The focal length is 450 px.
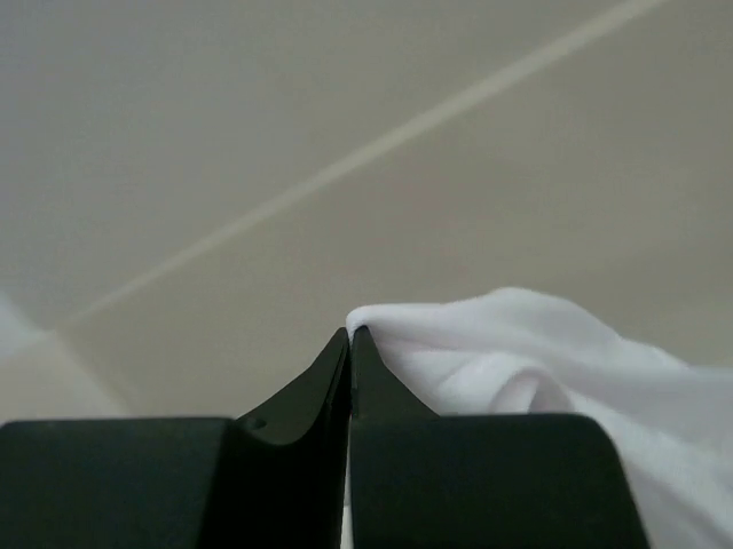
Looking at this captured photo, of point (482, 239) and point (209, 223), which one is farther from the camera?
point (209, 223)

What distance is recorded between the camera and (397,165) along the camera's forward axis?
0.42 meters

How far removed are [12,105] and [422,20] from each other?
1.394ft

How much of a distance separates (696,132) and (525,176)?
0.443ft

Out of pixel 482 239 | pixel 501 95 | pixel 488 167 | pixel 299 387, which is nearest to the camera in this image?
pixel 299 387

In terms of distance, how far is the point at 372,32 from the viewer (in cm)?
38.1

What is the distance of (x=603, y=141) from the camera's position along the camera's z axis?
377 mm

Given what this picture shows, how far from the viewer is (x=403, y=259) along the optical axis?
0.46 meters

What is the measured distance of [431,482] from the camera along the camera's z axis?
0.102ft

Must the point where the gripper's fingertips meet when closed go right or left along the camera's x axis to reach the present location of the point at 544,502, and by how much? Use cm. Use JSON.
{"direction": "right", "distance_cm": 1.7}

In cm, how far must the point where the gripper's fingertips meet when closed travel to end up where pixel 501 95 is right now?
31.3

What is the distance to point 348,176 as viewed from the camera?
43.8 centimetres

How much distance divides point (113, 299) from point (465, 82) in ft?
1.58

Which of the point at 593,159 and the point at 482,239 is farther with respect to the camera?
the point at 482,239

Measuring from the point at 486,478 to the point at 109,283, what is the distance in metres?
0.62

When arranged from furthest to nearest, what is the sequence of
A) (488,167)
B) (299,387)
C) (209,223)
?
1. (209,223)
2. (488,167)
3. (299,387)

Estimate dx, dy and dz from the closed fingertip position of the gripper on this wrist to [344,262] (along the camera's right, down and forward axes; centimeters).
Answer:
(-2.1, -3.6, 32.9)

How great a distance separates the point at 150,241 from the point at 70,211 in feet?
0.33

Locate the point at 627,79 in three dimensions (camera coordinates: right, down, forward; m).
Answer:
(0.206, -0.159, 0.355)

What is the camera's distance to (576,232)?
1.362 ft

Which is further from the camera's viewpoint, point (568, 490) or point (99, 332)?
point (99, 332)

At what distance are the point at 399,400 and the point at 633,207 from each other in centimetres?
39.4

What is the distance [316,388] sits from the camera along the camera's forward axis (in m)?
0.09

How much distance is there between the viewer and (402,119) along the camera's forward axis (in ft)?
1.33

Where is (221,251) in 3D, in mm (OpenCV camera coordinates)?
(-164, -31, 503)

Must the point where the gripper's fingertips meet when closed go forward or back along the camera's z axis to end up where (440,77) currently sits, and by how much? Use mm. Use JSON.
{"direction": "forward", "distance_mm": 237}

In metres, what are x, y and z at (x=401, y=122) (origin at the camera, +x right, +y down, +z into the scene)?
(0.030, -0.141, 0.408)
